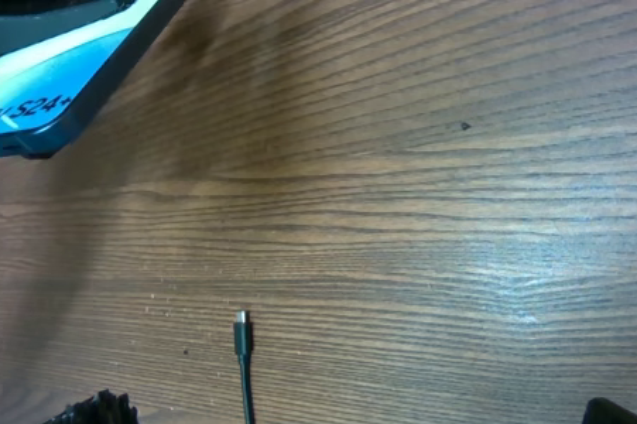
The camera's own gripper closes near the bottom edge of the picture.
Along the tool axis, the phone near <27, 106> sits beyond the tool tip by 3.1 inches.
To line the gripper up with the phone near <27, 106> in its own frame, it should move 4.2 inches left and 2.1 inches up.
